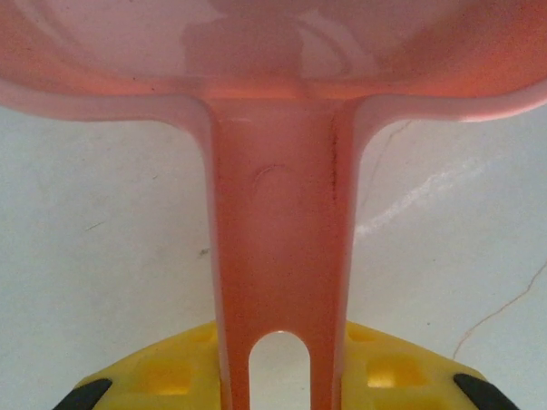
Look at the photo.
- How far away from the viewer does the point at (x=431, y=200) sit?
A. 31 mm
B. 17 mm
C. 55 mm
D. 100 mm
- D
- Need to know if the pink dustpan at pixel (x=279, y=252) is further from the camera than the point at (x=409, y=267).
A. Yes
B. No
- B
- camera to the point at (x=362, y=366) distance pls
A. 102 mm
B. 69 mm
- B
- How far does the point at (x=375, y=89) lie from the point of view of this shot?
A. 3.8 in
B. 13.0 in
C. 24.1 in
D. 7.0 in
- A
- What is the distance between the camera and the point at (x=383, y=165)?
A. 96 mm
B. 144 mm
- A
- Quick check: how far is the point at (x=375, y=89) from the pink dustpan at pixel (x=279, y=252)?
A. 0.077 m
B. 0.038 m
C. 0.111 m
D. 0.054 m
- D
